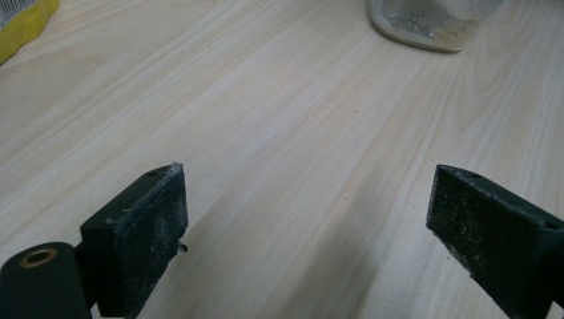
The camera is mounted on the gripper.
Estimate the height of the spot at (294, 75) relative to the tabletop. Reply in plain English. It's 0.0 centimetres up.
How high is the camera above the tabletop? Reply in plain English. The camera is at 11.4 centimetres.
